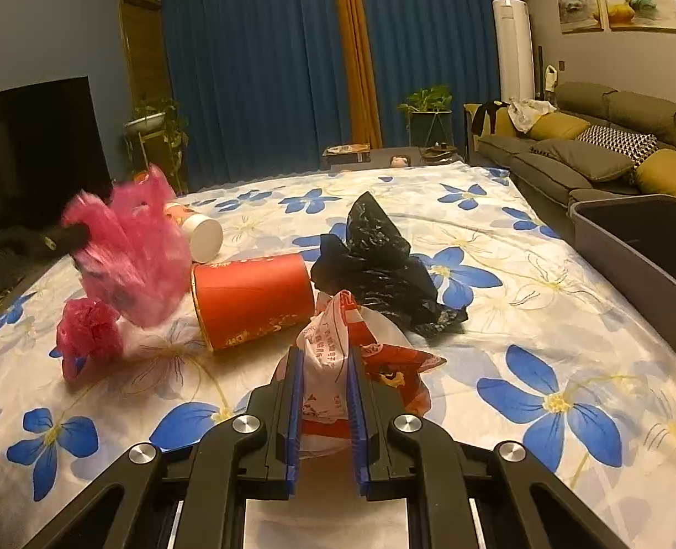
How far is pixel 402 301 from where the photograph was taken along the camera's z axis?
234mm

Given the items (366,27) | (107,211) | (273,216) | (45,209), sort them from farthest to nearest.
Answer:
(366,27) → (45,209) → (273,216) → (107,211)

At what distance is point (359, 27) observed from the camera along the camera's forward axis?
2.524 meters

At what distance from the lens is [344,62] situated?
8.863 ft

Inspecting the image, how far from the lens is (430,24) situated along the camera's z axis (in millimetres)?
2474

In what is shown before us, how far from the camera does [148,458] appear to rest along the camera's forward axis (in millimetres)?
60

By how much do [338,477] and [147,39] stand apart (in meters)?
3.535

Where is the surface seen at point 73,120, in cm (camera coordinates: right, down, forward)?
(-145.2, -86.2, 132.2)

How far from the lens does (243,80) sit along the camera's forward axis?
2765 millimetres

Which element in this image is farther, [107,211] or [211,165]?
[211,165]

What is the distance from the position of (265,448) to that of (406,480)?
0.033 meters

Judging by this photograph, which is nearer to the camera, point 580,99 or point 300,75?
point 580,99

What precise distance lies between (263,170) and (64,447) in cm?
332.0

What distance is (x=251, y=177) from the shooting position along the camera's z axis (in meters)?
3.259

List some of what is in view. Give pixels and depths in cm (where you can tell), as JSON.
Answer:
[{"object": "crumpled black bag", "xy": [381, 264], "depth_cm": 24.1}, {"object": "TV", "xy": [11, 164]}, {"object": "red paper cup", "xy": [254, 300], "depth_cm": 22.6}]

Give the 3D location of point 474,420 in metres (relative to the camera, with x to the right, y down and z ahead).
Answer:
(0.078, 0.082, 0.172)

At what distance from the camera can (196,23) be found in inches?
95.60

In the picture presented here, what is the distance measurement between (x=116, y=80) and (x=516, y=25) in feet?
10.978
